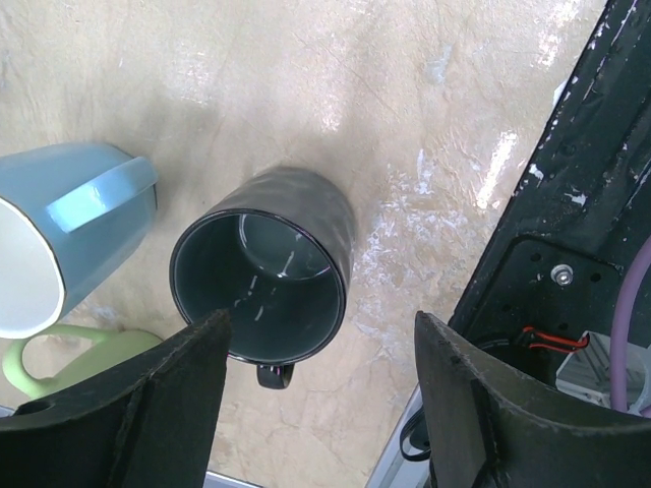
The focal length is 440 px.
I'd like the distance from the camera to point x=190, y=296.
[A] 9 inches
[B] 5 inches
A
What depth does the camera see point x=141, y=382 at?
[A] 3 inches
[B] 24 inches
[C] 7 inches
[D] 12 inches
A
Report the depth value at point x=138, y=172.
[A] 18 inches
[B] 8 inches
B
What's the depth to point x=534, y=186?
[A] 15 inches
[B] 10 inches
B
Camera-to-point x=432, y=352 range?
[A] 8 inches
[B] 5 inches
B
